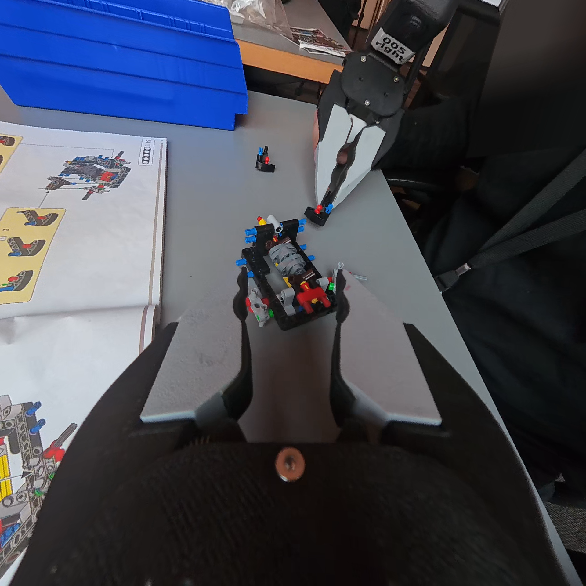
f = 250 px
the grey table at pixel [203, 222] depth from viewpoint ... 24.7 centimetres.
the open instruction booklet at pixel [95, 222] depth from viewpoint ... 21.4 centimetres.
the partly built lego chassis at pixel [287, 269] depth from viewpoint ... 20.0 centimetres.
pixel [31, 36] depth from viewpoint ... 25.7 centimetres.
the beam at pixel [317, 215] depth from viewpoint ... 25.5 centimetres.
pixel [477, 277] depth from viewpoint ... 26.3 centimetres.
